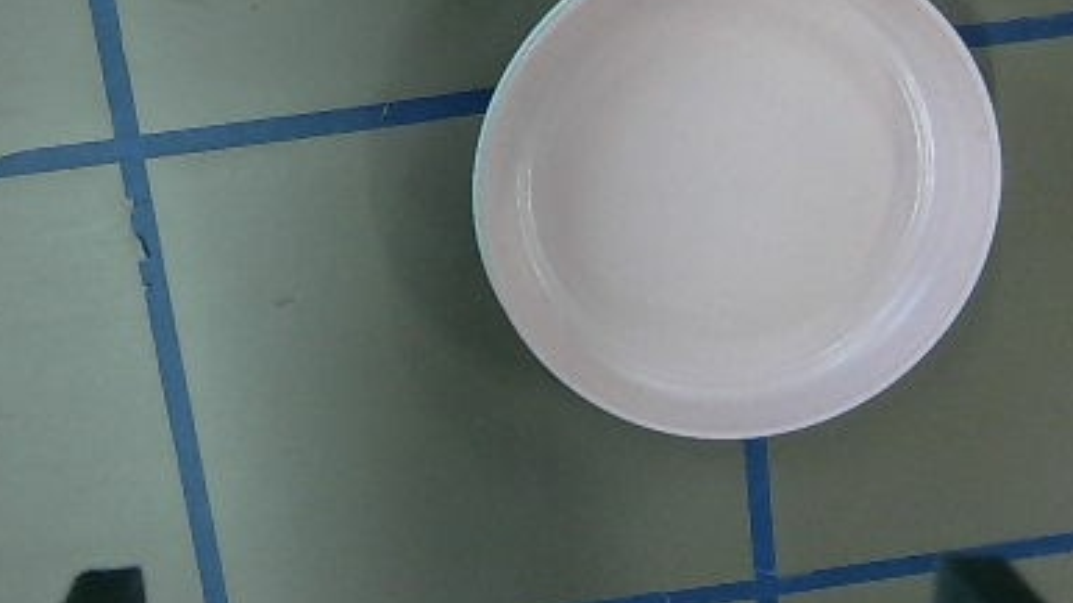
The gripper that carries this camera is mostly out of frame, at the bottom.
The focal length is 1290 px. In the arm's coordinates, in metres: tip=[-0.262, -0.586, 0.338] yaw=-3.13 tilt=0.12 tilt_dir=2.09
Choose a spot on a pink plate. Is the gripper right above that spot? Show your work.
Pink plate: at (738, 159)
Where the gripper would land: (415, 82)
Offset right in the picture ≈ 0.128 m
Offset up in the picture ≈ -0.035 m
Picture right, in the arm's axes = (cos(yaw), sin(yaw)) = (cos(-3.13), sin(-3.13)) = (-1.000, -0.012)
Picture up, in the arm's axes = (-sin(yaw), cos(yaw)) = (0.012, -1.000)
Move = offset right × picture right + offset up × picture up = 0.128 × (-1.000, -0.012) + (-0.035) × (0.012, -1.000) = (-0.128, 0.033) m
Target = tip + move = (-0.262, -0.586) + (-0.128, 0.033) = (-0.390, -0.553) m
Length of the move = √((-0.128)² + 0.033²) = 0.132 m
Lined up (within 0.02 m)? 0.132 ≥ 0.02, so no
